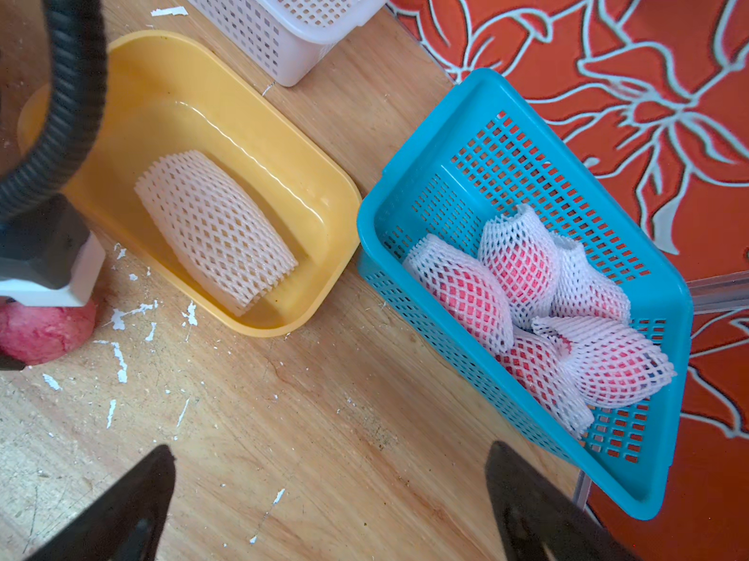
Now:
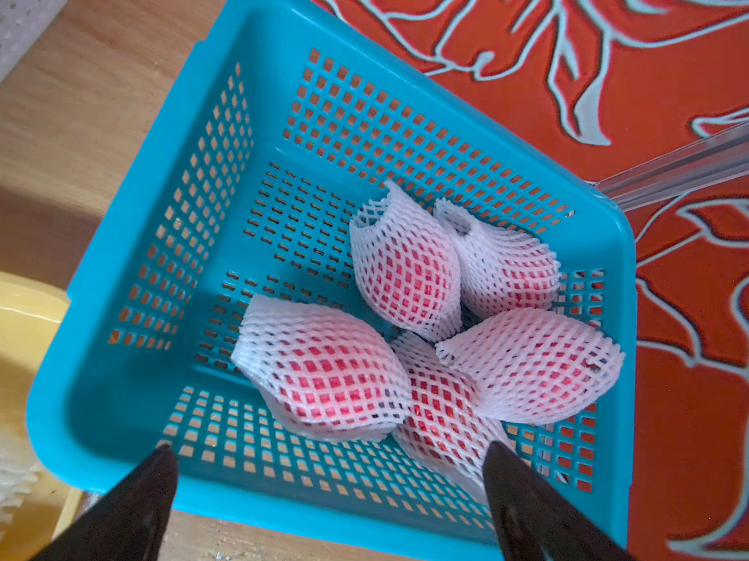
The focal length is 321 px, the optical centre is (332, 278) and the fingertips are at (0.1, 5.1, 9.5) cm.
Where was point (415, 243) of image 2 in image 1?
[532, 243]
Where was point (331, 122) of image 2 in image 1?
[490, 159]
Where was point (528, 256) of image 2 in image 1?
[608, 288]
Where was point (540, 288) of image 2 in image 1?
[614, 313]
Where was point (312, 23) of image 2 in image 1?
[508, 95]
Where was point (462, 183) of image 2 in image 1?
[567, 227]
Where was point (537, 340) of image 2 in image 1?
[611, 330]
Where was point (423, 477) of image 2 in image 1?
[514, 387]
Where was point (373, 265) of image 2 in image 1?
[495, 249]
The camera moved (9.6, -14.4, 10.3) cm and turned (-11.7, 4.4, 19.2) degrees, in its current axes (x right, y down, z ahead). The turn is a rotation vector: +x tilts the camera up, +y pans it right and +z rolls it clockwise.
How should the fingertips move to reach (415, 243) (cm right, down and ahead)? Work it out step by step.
Same point in image 1: (532, 243)
Lens distortion: small
Corrected for the turn = (532, 243) rotated by (11.7, -4.4, -19.2) degrees = (477, 116)
Disparity in y = 116 - 243 = -127 px
Pixels from centre = 116 - 278 = -162 px
Depth = (focal length * move down - pixels from centre * move ahead) / disparity = (321 * (-14.4) - (-162) * 10.3) / (-127) = (-4622.4 - (-1668.6)) / (-127) = -2953.8 / (-127) = 23.3 cm
Right of the camera ~ 6.0 cm
Down from the camera ~ -2.3 cm
From the fingertips = (right, down, depth) - fingertips = (6.0, -2.3, 23.3) - (0.1, 5.1, 9.5) = (5.9, -7.4, 13.8) cm
Would the fingertips close on that exact spot? no
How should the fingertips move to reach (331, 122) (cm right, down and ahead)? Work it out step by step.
Same point in image 1: (490, 159)
Lens distortion: small
Corrected for the turn = (490, 159) rotated by (11.7, -4.4, -19.2) degrees = (415, 36)
Disparity in y = 36 - 122 = -86 px
Pixels from centre = 36 - 278 = -242 px
Depth = (focal length * move down - pixels from centre * move ahead) / disparity = (321 * (-14.4) - (-242) * 10.3) / (-86) = (-4622.4 - (-2492.6)) / (-86) = -2129.8 / (-86) = 24.8 cm
Right of the camera ~ 0.0 cm
Down from the camera ~ -11.2 cm
From the fingertips = (right, down, depth) - fingertips = (0.0, -11.2, 24.8) - (0.1, 5.1, 9.5) = (-0.1, -16.3, 15.3) cm
Would the fingertips close on that exact spot? no
